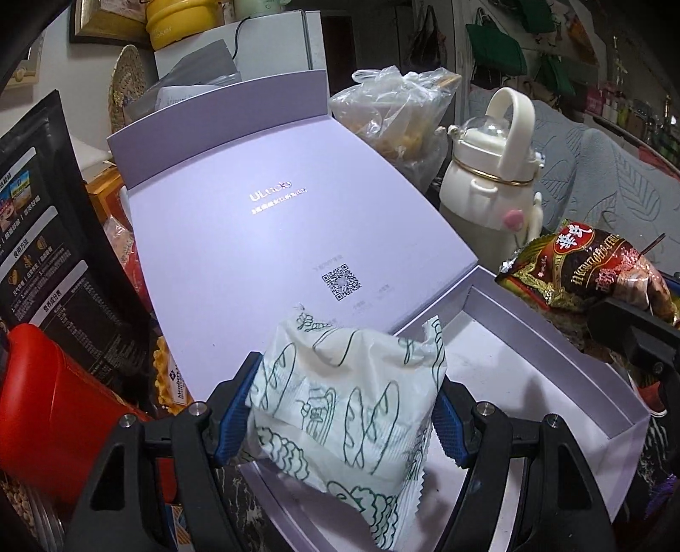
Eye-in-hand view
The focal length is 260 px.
* **3D dist the point at (406, 435) to the point at (340, 190):** 7 in
* **3D dist the point at (179, 225) to the point at (441, 350):** 7 in
* **3D dist the point at (189, 430) to the point at (473, 367):** 8 in
* **the point at (340, 190) distance from lens:** 8 in
* **the point at (406, 435) compared to the point at (179, 225), nearer:** the point at (406, 435)
* **camera proximity the point at (500, 235) vs the point at (189, 430):** the point at (189, 430)
